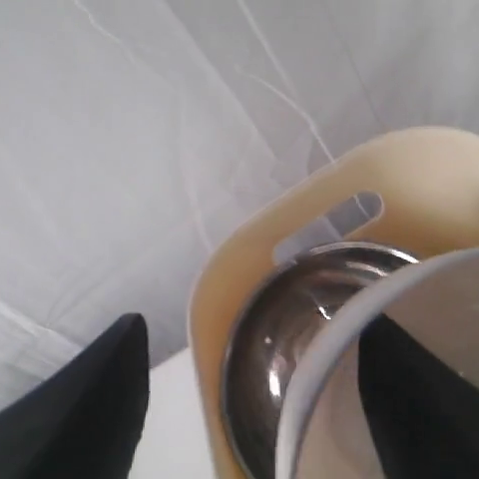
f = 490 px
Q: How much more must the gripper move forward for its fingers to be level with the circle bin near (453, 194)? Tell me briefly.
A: Approximately 16.0cm.
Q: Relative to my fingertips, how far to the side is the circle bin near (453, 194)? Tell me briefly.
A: Roughly 11.3cm to the right for the circle bin near (453, 194).
